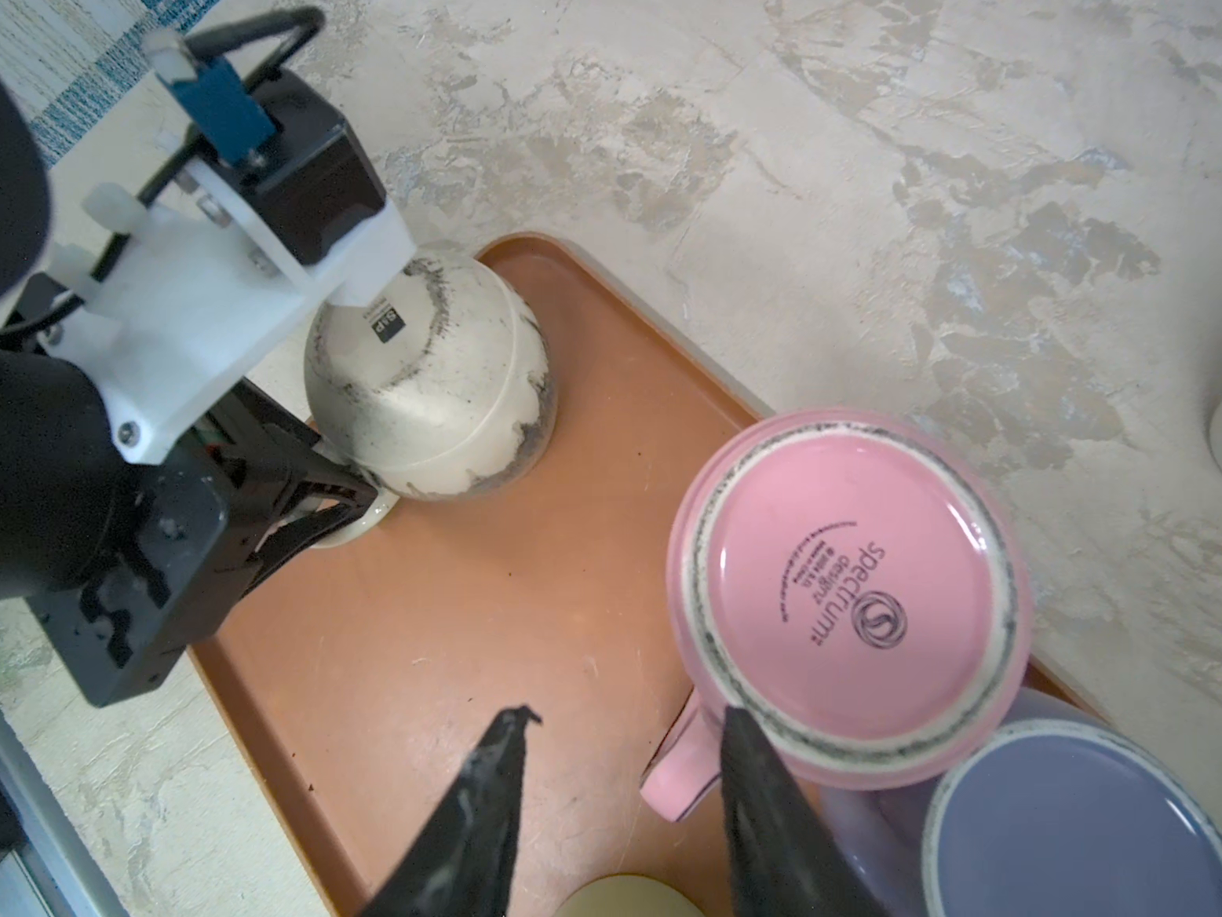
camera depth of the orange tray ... 0.253 meters
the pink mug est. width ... 0.080 meters
